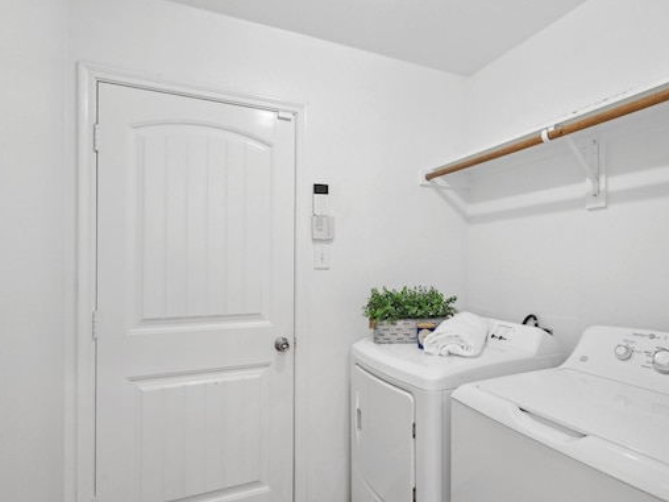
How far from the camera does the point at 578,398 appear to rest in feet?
3.59

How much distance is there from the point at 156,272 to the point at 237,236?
1.23ft

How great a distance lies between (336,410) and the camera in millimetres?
1998

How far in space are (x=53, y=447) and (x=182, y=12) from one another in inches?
71.5

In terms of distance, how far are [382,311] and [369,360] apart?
260 mm

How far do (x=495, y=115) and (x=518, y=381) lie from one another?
1524 millimetres

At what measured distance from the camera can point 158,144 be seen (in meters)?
1.76

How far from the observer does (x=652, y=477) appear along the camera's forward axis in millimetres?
718

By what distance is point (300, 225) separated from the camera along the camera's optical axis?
1.96 metres

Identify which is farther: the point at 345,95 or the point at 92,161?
the point at 345,95

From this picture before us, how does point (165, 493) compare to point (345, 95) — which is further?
point (345, 95)

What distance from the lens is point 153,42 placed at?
1765 mm

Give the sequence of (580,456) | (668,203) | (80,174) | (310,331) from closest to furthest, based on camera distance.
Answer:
(580,456)
(668,203)
(80,174)
(310,331)

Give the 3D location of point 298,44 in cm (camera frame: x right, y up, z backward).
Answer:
(-17, 104, -199)

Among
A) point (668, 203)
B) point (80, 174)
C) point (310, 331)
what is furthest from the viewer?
point (310, 331)

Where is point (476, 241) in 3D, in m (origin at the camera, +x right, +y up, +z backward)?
(0.86, 0.05, -2.27)

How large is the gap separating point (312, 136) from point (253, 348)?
3.58 ft

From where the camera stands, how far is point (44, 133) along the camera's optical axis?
134 centimetres

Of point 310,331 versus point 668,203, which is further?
point 310,331

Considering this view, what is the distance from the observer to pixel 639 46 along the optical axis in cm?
144

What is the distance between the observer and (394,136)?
2.18 m

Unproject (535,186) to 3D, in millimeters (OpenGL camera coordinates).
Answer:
(1015, 324, -1884)

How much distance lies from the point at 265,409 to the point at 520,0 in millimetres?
2197
